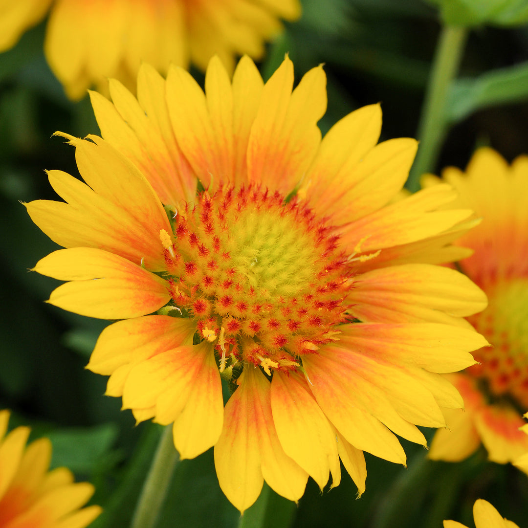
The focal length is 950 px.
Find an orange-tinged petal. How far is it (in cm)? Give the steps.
Location: (415, 343)
Opposite edges: (340, 336), (484, 345)
Size in pixels = √((484 - 340)² + (345 - 336)²) = 144 px
Real size ≈ 2.2 cm
Distance from the camera = focal length · real size / size in pixels = 950 · 2.2 / 144 = 14.5 cm
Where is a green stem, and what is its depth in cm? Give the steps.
Location: (436, 101)
Opposite edges: (414, 191), (455, 27)
Size in pixels = √((455 - 414)² + (191 - 27)²) = 169 px
Real size ≈ 3.6 cm
Distance from the camera = focal length · real size / size in pixels = 950 · 3.6 / 169 = 20.2 cm
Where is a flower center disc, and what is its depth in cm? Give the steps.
Location: (257, 275)
Opposite edges: (186, 204), (327, 342)
Size in pixels = √((327 - 186)² + (342 - 204)²) = 197 px
Real size ≈ 3.0 cm
Distance from the camera = focal length · real size / size in pixels = 950 · 3.0 / 197 = 14.5 cm
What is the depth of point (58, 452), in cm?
17.0
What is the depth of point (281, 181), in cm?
16.0
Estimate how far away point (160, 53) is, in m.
0.188
